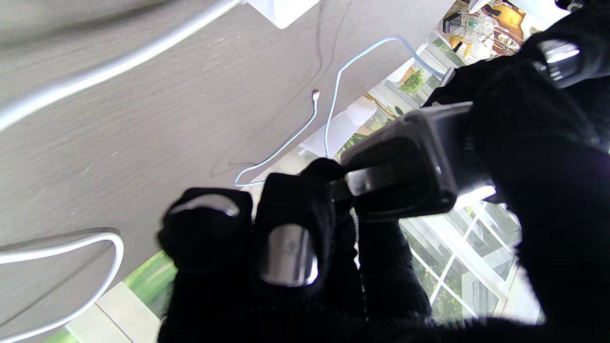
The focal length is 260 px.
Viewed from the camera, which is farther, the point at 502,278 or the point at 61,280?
the point at 502,278

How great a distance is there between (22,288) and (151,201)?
11.5 cm

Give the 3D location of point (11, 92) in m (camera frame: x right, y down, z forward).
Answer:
(-0.129, -0.033, 0.109)

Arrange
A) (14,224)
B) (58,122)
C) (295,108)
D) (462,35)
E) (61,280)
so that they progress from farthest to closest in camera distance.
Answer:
1. (462,35)
2. (295,108)
3. (61,280)
4. (14,224)
5. (58,122)

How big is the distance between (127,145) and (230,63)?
0.322 ft

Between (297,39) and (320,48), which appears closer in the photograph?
(297,39)

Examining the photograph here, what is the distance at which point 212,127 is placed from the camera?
26.1 centimetres

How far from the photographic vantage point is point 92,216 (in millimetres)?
216

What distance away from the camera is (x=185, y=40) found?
0.520ft

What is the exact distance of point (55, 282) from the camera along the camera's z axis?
0.241 metres

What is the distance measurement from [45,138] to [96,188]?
0.070m

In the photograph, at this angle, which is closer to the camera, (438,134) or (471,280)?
(438,134)

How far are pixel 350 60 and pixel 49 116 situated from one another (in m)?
0.394

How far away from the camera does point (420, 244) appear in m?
0.654

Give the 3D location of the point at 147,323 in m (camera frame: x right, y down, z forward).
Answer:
(-0.267, 0.250, 0.418)

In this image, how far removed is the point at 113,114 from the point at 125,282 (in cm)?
39.2

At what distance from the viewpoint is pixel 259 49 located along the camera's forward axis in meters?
0.224

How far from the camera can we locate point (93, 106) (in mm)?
144

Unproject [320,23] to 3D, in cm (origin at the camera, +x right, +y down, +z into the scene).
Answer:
(0.9, -15.1, 26.9)

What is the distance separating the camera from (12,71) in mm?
104

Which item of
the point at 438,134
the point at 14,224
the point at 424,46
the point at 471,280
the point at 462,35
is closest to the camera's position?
the point at 438,134

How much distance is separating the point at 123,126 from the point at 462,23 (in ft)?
8.572

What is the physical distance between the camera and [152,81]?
16.2 centimetres
